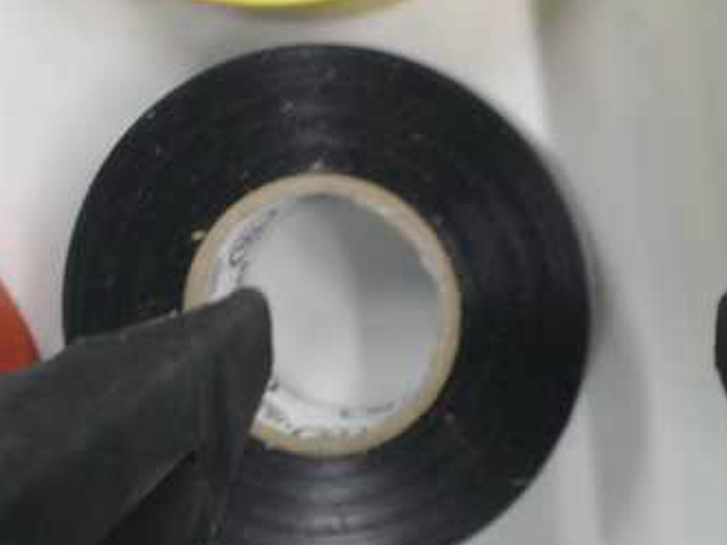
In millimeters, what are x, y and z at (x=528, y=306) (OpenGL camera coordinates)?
(22, -5, -184)

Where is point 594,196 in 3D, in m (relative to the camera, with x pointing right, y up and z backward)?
(0.032, 0.010, -0.192)

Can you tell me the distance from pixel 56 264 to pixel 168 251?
27 mm

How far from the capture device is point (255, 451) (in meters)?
0.192

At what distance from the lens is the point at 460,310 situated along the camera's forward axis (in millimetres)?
183

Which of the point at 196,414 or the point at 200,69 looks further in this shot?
the point at 200,69

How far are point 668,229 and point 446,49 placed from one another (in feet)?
0.130

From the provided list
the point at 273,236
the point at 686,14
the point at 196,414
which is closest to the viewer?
the point at 196,414

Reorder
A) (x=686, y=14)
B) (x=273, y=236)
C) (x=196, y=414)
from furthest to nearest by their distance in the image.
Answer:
(x=273, y=236), (x=686, y=14), (x=196, y=414)

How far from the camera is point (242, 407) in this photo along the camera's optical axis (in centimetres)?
15.7

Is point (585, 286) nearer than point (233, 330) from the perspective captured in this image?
No

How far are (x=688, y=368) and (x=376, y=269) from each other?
46mm

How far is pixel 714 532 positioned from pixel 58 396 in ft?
0.336

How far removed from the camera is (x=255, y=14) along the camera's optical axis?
0.200 metres

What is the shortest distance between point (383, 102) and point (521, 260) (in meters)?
0.028

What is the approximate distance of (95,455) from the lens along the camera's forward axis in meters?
0.116

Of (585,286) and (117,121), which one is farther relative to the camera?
(117,121)

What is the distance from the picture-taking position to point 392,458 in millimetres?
189

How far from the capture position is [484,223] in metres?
0.184

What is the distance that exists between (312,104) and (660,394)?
0.062 meters

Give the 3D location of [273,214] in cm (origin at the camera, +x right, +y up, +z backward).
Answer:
(-1.3, 0.8, -19.7)

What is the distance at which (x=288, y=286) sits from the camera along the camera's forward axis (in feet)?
0.663

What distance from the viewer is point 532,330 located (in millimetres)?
184
